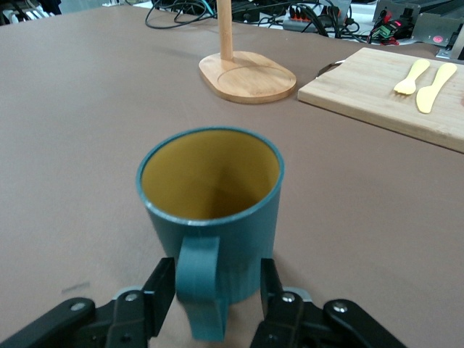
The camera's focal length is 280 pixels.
Q: The cup, length end to end?
A: I'd say 0.119 m.
Q: Could you estimate how far the cup is from the camera?
A: Its depth is about 0.215 m.
Q: What width must the gripper clear to close on the cup?
A: My estimate is 0.066 m.
